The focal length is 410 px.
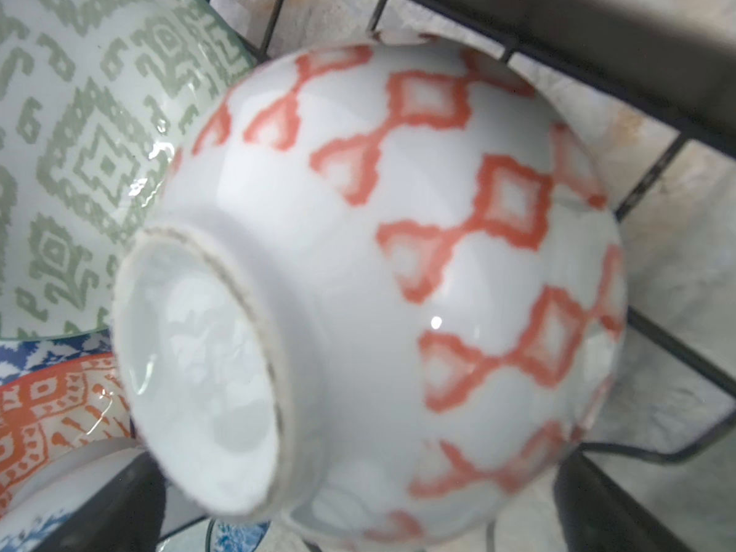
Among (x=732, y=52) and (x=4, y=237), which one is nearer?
(x=732, y=52)

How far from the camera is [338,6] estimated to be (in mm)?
135

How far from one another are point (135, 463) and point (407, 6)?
0.13 m

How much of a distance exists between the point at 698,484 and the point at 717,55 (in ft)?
0.30

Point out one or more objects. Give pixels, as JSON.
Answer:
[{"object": "orange-diamond bowl", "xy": [376, 287]}]

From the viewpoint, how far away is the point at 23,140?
11.6 centimetres

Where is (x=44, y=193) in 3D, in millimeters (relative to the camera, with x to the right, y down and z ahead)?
(-102, -25, 126)

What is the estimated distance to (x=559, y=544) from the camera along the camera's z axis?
12.4 centimetres

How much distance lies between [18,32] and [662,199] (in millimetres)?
161

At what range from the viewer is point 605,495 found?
8.5 cm

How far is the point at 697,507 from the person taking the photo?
10.5 cm

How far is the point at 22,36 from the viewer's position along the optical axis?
9.9 cm

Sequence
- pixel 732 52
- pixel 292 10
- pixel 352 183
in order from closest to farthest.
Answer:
1. pixel 352 183
2. pixel 732 52
3. pixel 292 10

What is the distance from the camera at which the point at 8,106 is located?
0.11 meters

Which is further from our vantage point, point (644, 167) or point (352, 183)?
point (644, 167)

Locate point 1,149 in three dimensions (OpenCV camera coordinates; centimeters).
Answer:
(-10.5, -3.4, 11.4)

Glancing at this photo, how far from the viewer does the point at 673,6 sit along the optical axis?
0.291ft

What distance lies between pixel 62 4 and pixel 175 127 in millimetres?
38
